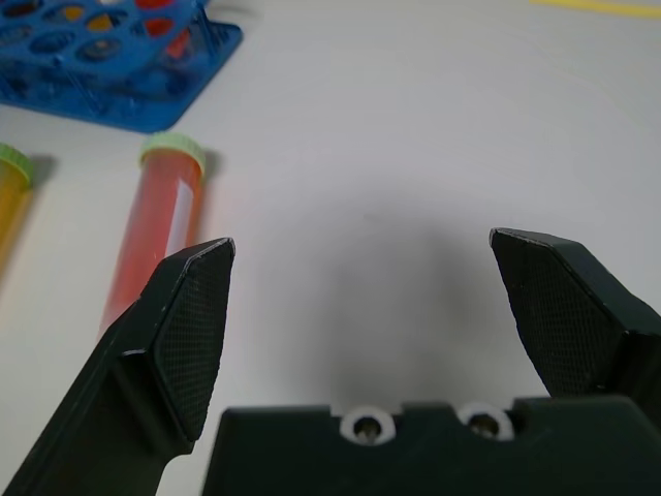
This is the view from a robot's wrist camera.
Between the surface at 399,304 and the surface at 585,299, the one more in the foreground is the surface at 585,299.
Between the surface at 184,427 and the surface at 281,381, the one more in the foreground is the surface at 184,427.
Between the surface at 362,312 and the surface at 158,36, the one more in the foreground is the surface at 362,312.
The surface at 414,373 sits 0.165 m from the camera.
